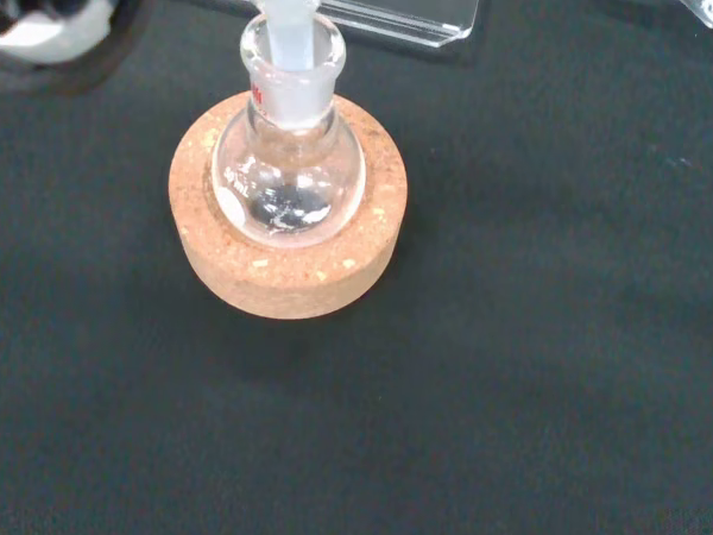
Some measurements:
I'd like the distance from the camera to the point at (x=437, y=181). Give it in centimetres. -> 27.9cm.
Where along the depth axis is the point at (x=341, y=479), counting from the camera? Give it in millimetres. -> 229mm.
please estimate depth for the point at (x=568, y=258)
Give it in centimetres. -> 27.0cm.
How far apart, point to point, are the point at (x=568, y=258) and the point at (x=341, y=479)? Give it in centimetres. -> 11.6cm.
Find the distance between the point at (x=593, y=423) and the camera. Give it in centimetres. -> 24.4cm.
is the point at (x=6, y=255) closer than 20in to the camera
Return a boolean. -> True
